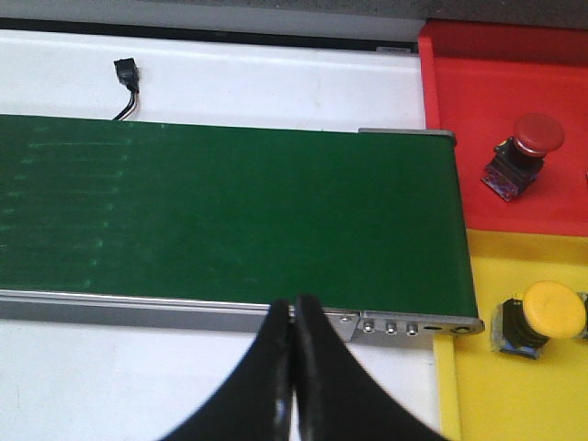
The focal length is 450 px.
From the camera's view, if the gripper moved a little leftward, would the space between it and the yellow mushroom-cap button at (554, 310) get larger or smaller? Larger
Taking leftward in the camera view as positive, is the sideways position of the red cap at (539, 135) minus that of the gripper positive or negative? Negative
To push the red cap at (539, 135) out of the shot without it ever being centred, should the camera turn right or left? Left
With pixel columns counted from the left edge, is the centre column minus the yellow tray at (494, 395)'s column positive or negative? Negative
